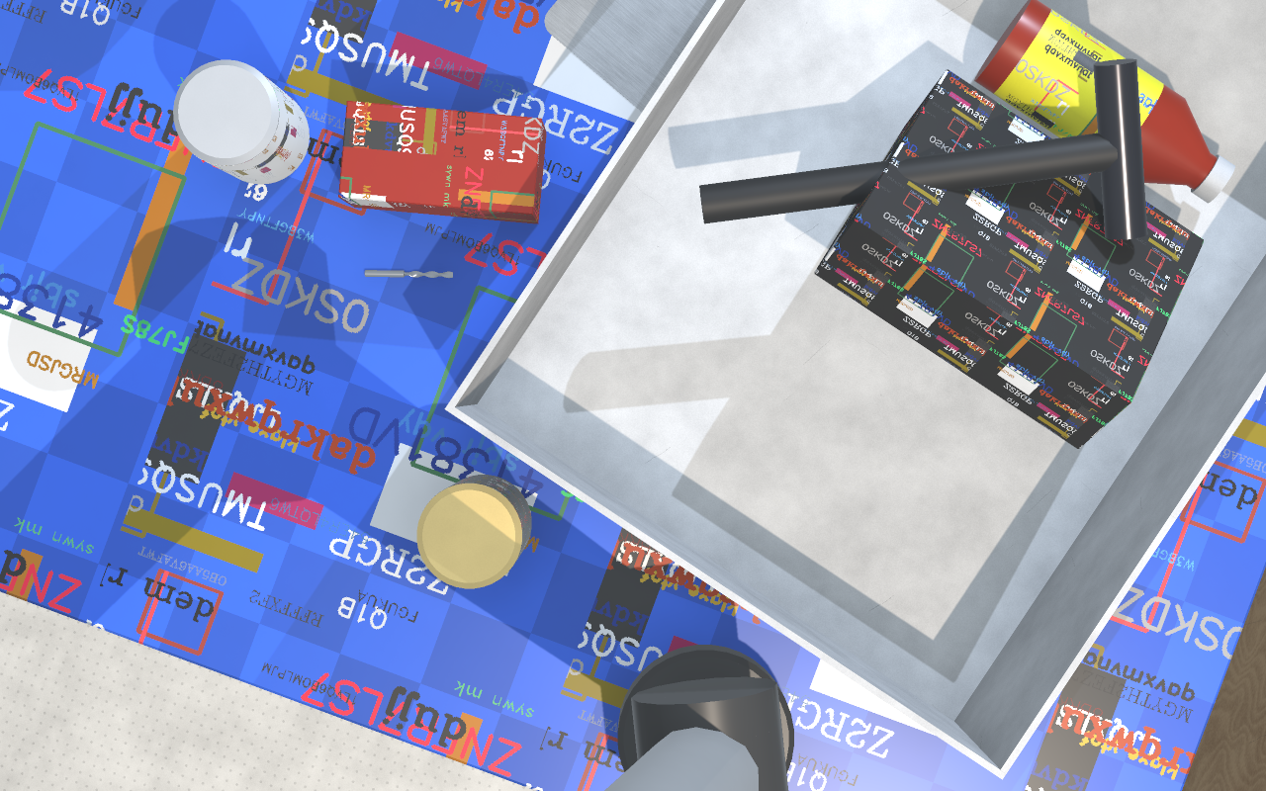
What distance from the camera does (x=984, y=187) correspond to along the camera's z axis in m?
1.230

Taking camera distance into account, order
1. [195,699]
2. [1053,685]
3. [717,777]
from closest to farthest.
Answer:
[717,777]
[1053,685]
[195,699]

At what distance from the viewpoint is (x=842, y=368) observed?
1.323 metres

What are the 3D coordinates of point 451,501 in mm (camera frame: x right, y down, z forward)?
(-113, 66, 1205)

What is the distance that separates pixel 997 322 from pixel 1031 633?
0.741ft

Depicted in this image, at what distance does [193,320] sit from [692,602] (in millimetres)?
393

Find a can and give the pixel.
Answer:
(474,531)

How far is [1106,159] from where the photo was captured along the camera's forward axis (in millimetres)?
1210

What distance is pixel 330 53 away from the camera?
4.348ft

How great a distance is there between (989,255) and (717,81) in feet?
0.784

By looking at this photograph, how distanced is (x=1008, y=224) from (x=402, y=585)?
1.551ft

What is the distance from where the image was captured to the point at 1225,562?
1.327m

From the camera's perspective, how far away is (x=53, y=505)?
132.7cm

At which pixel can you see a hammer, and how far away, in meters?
(978, 167), 1.210 meters

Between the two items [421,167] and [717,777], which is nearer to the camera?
[717,777]

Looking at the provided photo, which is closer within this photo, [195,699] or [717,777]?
[717,777]

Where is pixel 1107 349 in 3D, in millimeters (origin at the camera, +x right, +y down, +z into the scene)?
(293, -28, 1197)

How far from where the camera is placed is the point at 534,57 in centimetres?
132.5

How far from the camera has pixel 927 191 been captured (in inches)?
47.72
